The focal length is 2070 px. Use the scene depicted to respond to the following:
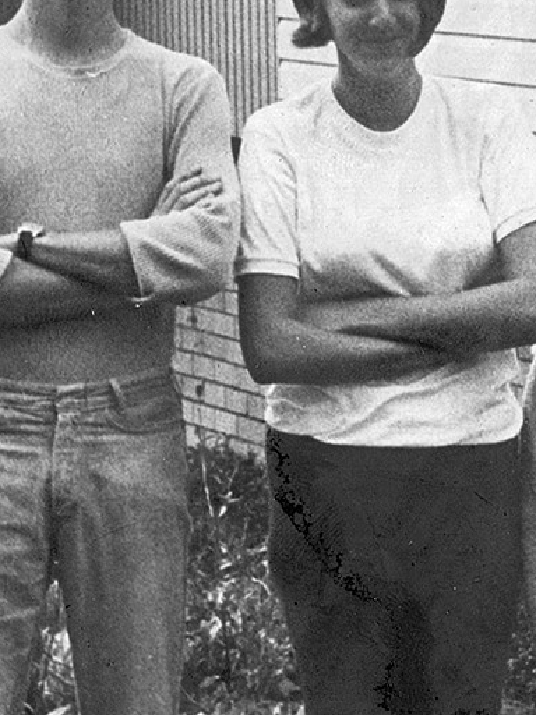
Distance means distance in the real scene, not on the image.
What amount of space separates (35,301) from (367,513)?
727 millimetres

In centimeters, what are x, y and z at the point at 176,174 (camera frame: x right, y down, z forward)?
(-17, -34, 392)

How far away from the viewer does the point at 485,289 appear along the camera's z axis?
386cm

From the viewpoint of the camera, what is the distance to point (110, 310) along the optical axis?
3.89 metres

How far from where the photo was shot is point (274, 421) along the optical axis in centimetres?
397

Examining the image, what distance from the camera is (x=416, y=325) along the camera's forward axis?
12.5 feet

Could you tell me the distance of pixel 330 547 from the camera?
383 cm

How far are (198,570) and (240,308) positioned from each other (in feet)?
15.2

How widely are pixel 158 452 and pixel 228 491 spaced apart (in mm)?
5804

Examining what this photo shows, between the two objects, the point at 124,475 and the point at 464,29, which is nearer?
the point at 124,475

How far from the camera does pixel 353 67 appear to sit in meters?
3.94

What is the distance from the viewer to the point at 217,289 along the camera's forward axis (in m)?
3.88

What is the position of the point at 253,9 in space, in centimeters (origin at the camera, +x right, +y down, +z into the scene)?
(-7, -177, 1056)

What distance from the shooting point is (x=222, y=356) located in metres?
11.2

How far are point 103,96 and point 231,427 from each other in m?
7.17

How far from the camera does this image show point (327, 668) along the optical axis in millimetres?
3860

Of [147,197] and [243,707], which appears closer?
[147,197]

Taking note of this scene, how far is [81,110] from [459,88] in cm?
73

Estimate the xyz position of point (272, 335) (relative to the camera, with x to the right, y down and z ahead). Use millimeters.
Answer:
(9, -41, 3855)

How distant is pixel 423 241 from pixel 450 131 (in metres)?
0.23

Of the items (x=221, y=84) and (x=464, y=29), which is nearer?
(x=221, y=84)
